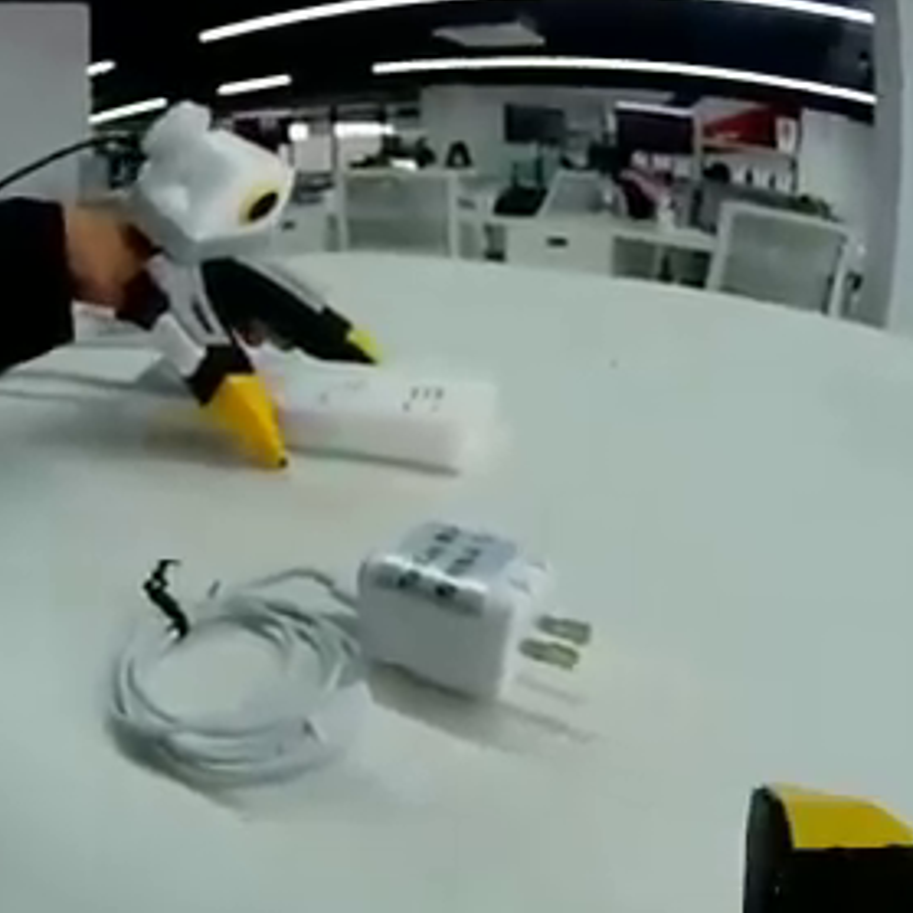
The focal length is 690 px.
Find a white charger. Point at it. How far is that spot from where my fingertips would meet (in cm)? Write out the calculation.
Where the fingertips would meet: pixel (417, 788), depth ≈ 12.8 cm
White charger: pixel (463, 607), depth ≈ 18.3 cm
Ahead = object depth - fingertip depth = 18.3 - 12.8 = 5.5 cm
Right of the fingertips ≈ 1.6 cm
Down from the fingertips ≈ -2.8 cm
Distance = sqrt(ahead^2 + right^2 + down^2) = sqrt(5.5^2 + 1.6^2 + (-2.8)^2) = 6.4 cm
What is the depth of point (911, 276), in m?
2.01
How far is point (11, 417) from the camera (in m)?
0.46
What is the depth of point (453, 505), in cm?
32.3
